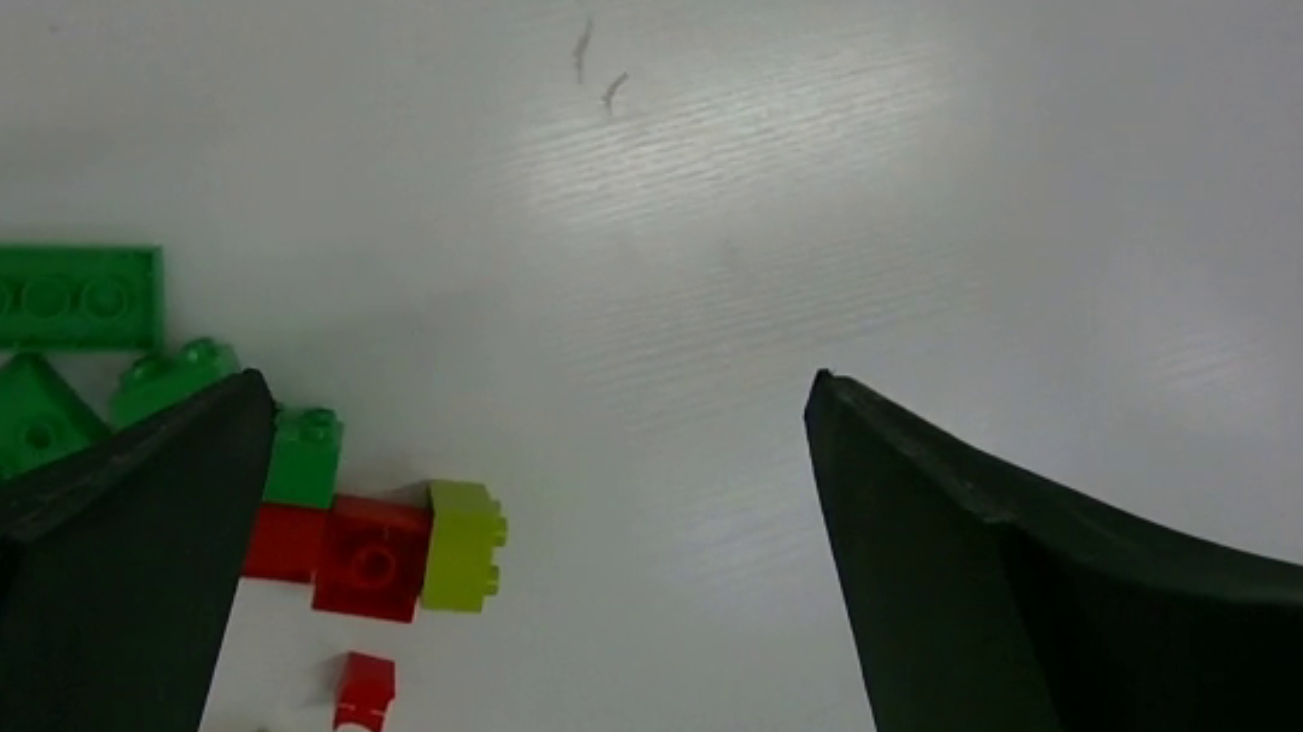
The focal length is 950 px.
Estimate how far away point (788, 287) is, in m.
0.332
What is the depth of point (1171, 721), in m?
0.061
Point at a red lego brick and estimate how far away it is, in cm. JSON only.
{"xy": [372, 559], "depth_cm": 29.4}
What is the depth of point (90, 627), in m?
0.095
